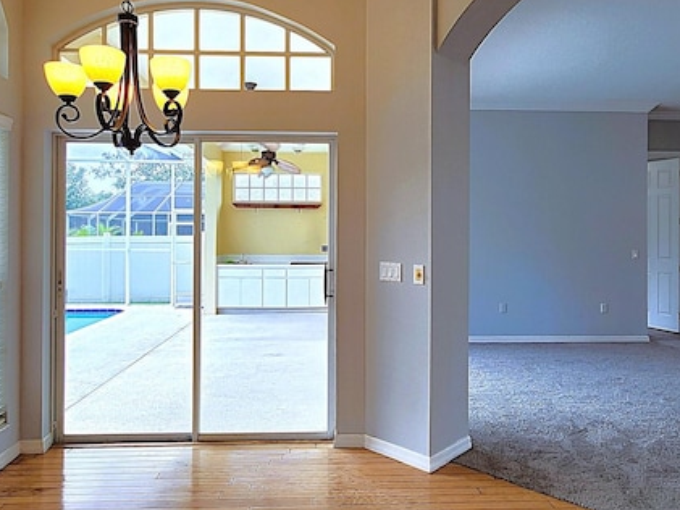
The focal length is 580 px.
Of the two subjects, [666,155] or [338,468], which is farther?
[666,155]

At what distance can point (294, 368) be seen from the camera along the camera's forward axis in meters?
5.92

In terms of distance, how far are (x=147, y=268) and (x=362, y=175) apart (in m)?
2.62

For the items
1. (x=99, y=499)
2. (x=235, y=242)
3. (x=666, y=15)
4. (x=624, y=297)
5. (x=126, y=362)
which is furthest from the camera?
(x=235, y=242)

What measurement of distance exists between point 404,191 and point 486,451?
1732 millimetres

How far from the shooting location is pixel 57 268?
3795 mm

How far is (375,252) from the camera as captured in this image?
372cm

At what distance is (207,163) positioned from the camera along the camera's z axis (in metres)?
8.73

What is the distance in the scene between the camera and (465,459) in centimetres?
359

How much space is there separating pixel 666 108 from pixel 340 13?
583 centimetres

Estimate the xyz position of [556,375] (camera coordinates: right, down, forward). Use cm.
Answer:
(209, 116, 568)

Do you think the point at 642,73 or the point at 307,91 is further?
the point at 642,73

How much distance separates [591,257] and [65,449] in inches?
247

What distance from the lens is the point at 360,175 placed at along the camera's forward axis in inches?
147

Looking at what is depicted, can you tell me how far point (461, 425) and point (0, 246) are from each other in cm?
302

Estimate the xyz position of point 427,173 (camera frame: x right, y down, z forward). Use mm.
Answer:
(511, -481, 3424)

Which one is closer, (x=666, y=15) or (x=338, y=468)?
(x=338, y=468)

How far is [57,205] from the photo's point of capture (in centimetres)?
378

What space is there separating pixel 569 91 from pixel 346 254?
4376 millimetres

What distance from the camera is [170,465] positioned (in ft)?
11.4

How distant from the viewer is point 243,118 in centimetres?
375

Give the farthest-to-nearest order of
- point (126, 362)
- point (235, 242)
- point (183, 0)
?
point (235, 242) → point (126, 362) → point (183, 0)

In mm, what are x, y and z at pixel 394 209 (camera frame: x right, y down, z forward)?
(338, -286, 3601)
